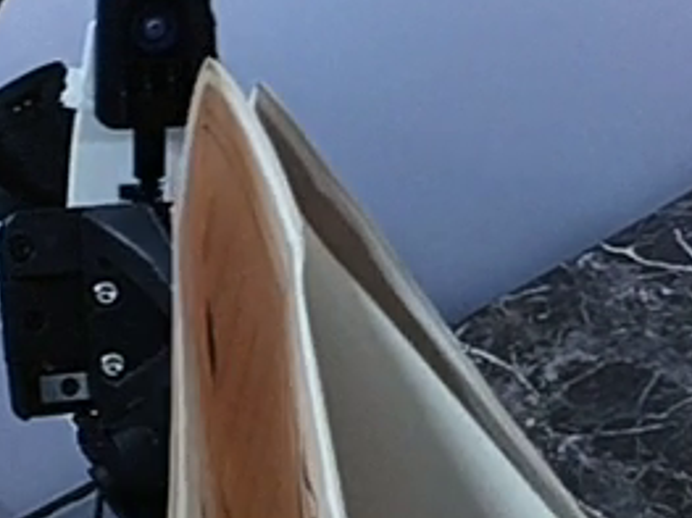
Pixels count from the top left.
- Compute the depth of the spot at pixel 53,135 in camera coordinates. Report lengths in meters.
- 0.344 m.
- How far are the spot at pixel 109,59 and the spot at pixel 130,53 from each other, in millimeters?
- 7 mm.
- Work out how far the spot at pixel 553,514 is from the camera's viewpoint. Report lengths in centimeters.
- 13.2 cm.
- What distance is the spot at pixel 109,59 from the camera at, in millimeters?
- 265 mm.
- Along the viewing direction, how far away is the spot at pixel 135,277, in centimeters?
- 23.8 cm.
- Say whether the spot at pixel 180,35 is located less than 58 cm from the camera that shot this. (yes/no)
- Yes.
